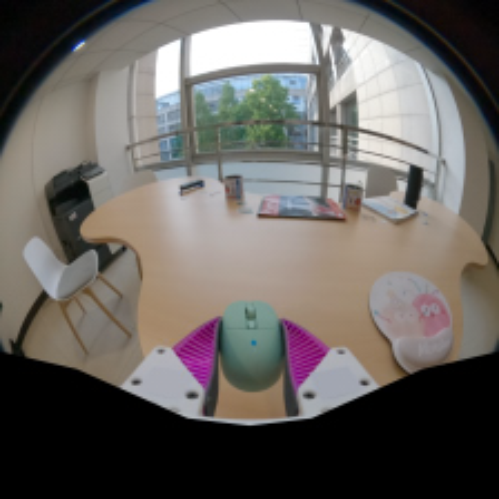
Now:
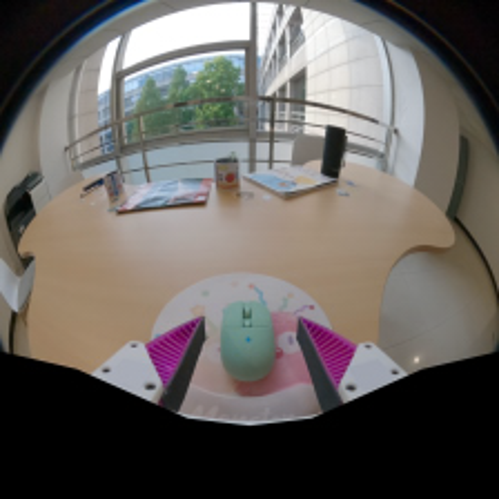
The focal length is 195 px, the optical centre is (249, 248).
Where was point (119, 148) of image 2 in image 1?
[190, 156]
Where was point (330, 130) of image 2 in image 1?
[412, 168]
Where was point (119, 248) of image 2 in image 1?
[291, 247]
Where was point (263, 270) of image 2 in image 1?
[410, 271]
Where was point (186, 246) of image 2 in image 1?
[355, 251]
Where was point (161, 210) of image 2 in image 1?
[308, 220]
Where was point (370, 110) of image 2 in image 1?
[421, 140]
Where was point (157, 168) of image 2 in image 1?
hidden
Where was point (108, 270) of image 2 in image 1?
[292, 265]
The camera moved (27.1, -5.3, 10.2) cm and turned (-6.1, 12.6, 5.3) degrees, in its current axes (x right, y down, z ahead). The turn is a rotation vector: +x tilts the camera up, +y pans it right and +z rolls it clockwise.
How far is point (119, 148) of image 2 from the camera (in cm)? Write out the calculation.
Match in image 1: (190, 156)
Lens distortion: too large to triangulate
Depth ≈ 162.1 cm
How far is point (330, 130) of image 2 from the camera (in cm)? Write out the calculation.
Match in image 1: (412, 168)
Lens distortion: too large to triangulate
Depth ≈ 58.5 cm
